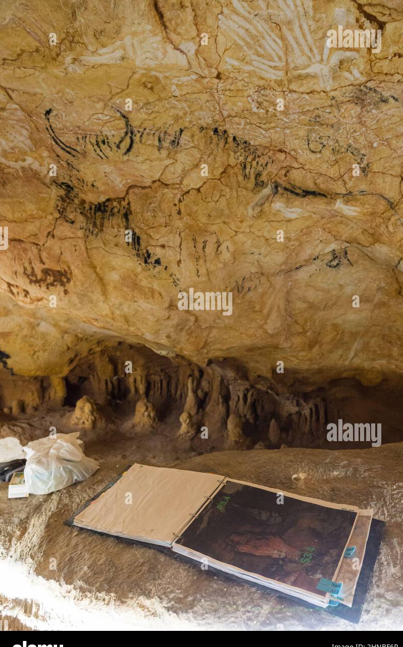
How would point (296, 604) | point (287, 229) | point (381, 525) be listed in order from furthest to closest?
point (287, 229), point (381, 525), point (296, 604)

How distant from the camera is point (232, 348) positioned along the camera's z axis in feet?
13.9

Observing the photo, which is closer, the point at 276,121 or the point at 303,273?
the point at 276,121

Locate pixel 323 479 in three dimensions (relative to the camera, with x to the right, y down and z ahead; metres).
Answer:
(0.78, 0.99, 2.86)

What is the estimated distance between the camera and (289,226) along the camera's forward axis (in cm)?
320

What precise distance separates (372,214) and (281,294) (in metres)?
1.02

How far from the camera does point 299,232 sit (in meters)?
3.24

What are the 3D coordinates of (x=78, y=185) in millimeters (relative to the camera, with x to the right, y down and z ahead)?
(-915, -1021, 3358)

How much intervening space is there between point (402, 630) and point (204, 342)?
272cm

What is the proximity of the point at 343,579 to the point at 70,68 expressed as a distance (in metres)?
2.98

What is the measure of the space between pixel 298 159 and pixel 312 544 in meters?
2.21

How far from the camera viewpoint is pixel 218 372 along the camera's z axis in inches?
203

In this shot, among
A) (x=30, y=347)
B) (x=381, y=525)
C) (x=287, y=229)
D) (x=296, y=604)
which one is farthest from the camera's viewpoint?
(x=30, y=347)

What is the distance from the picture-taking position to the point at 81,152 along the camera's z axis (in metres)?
3.14

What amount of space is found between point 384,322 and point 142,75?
2.61 m

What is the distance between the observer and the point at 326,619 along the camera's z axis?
1798 mm

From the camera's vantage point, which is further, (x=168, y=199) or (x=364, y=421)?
(x=364, y=421)

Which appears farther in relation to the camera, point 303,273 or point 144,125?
point 303,273

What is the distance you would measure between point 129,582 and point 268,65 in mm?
2743

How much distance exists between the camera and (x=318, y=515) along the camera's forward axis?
2.41m

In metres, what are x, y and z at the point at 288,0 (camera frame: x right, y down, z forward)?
(0.42, -1.56, 2.19)

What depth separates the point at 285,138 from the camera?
2774 millimetres

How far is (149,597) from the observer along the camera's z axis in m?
2.06
